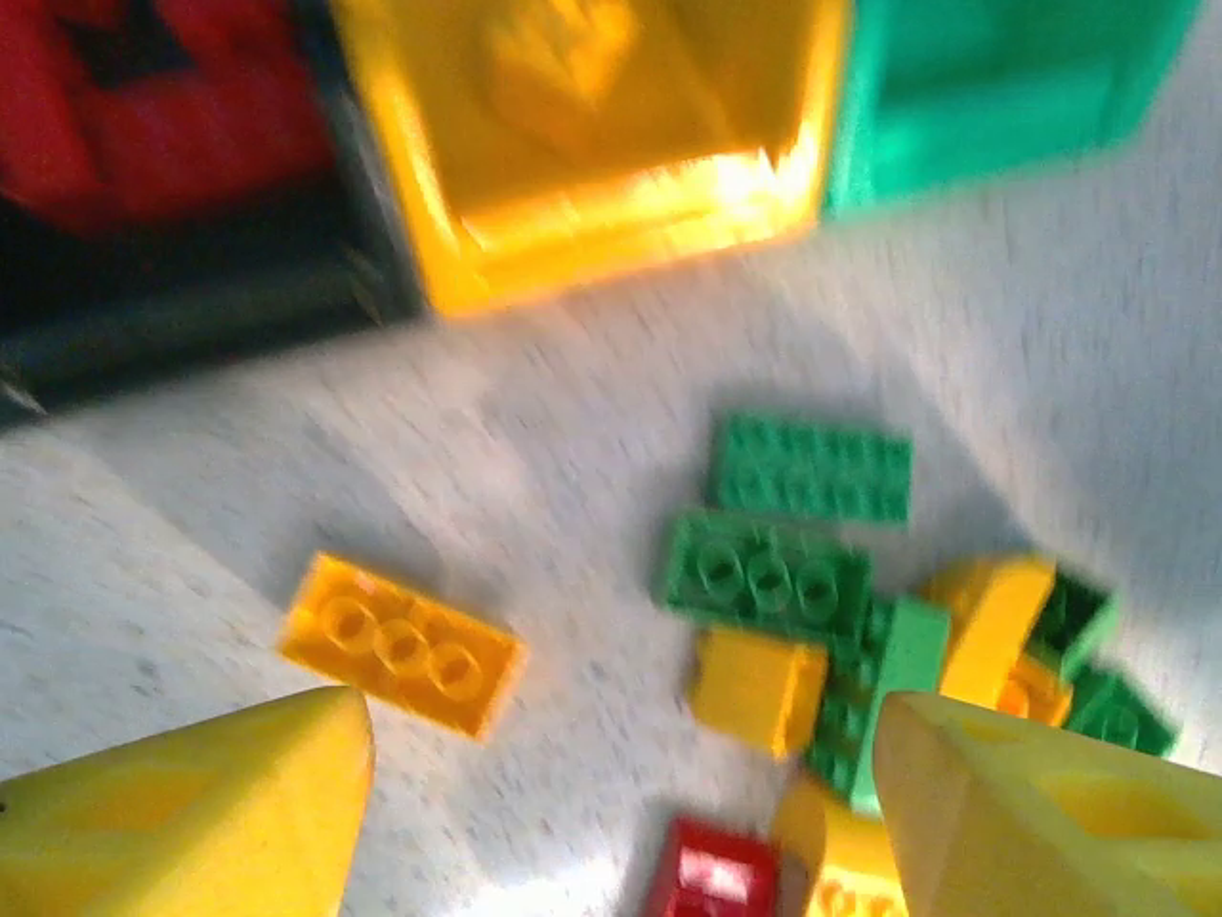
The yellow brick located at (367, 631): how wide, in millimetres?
31 millimetres.
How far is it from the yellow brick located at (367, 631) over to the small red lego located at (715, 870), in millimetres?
126 millimetres.
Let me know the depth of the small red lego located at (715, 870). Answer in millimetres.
223 millimetres.
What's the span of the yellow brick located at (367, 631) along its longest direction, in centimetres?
6 centimetres.
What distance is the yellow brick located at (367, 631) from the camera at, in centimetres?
21 centimetres.
